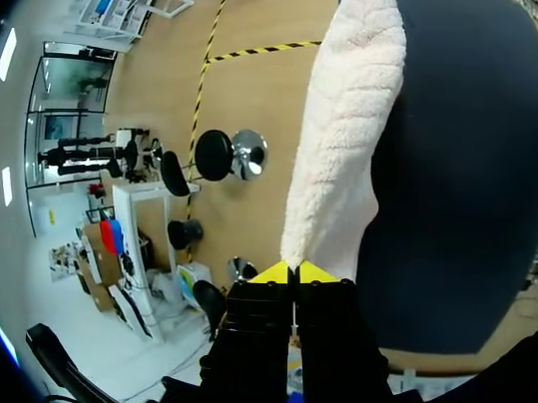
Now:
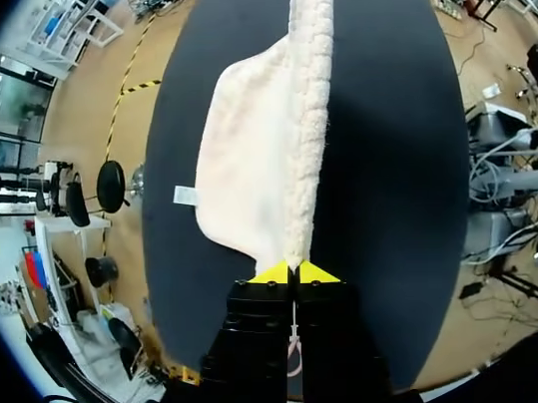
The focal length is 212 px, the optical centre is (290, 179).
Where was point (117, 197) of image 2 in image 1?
[222, 165]
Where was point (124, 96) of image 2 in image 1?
[210, 64]
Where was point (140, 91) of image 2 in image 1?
[231, 59]
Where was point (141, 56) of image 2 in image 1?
[223, 24]
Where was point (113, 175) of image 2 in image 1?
[218, 144]
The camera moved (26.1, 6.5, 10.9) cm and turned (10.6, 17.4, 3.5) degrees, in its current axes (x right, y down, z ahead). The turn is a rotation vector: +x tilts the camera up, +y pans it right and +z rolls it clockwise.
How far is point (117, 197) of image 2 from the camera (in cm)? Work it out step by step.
In image 1: (222, 165)
Lens distortion: too large to triangulate
Depth by eye ≈ 90.4 cm
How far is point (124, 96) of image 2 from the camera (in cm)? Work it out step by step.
In image 1: (210, 64)
Lens distortion: too large to triangulate
Depth by eye ≈ 135.5 cm
